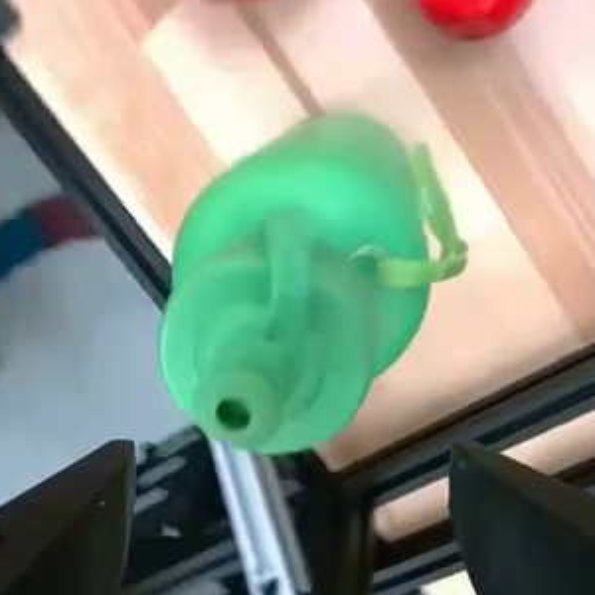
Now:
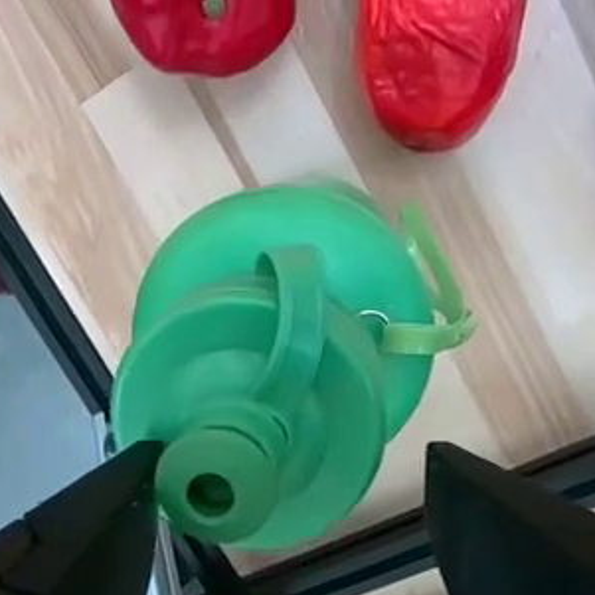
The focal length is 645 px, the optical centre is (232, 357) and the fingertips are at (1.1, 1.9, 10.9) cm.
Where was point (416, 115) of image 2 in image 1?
[460, 5]
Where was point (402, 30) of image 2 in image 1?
out of view
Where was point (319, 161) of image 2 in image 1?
[370, 64]
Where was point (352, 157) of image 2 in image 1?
[403, 55]
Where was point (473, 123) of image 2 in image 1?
[519, 3]
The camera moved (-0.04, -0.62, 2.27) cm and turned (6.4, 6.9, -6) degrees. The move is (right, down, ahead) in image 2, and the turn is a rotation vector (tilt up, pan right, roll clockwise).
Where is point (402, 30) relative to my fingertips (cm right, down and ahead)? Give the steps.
Same point in image 1: out of view, so can't triangulate
Estimated depth ≈ 19.6 cm
Right of the camera = (x − centre x) × depth ÷ focal length = (402 − 232) × 19.6 ÷ 645 = 5.2 cm
Down from the camera = (y − centre y) × depth ÷ focal length = (30 − 357) × 19.6 ÷ 645 = -9.9 cm
From the fingertips = (right, down, depth) − fingertips = (5.2, -9.9, 19.6) − (1.1, 1.9, 10.9) = (4.1, -11.8, 8.7) cm
Between the fingers? no
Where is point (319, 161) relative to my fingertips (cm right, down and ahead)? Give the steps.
Same point in image 1: (370, 64)
Lens distortion: small
Without the rotation = (370, 64) rotated by (-6.4, -6.9, 6) degrees = (311, 163)
Parallax in x = 311 − 319 = -8 px, too small to triangulate
Estimated depth ≈ 26.2 cm
Right of the camera = (x − centre x) × depth ÷ focal length = (319 − 232) × 26.2 ÷ 645 = 3.5 cm
Down from the camera = (y − centre y) × depth ÷ focal length = (161 − 357) × 26.2 ÷ 645 = -8.0 cm
From the fingertips = (right, down, depth) − fingertips = (3.5, -8.0, 26.2) − (1.1, 1.9, 10.9) = (2.4, -9.9, 15.3) cm
Between the fingers? no
